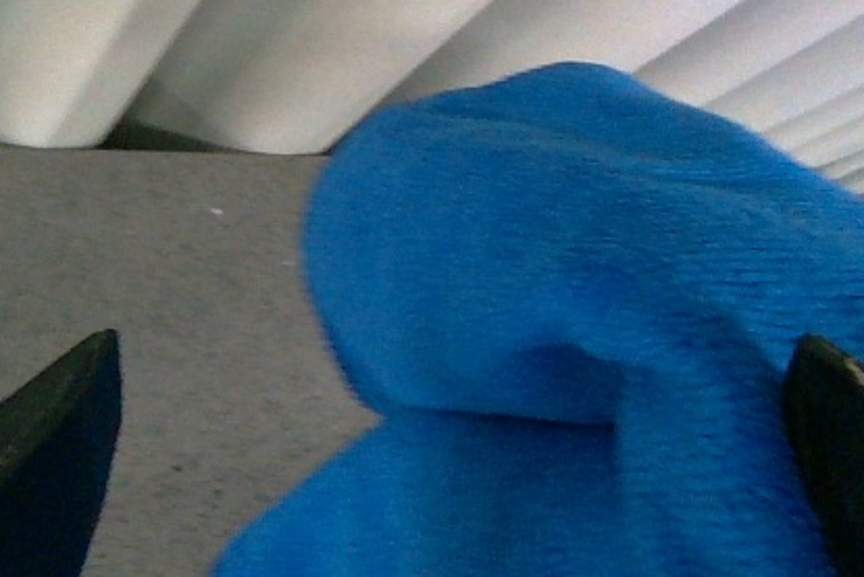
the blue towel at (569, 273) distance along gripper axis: 1.5 cm
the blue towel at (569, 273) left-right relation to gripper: Right
